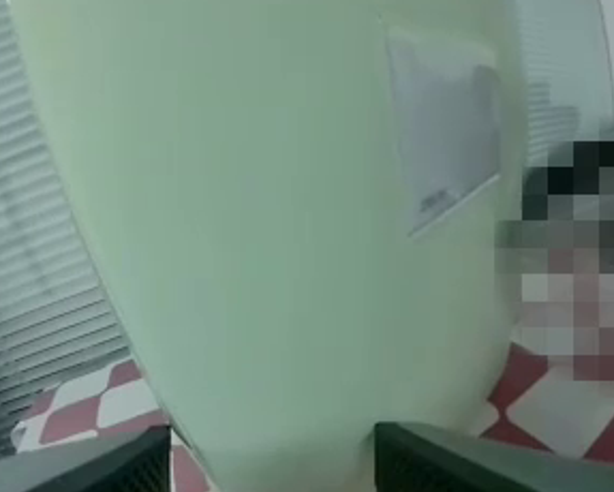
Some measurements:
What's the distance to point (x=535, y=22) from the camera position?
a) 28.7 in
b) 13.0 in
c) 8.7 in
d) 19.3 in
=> a) 28.7 in
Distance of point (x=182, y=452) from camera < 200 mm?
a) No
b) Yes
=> a) No
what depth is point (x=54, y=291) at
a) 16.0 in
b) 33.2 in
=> a) 16.0 in
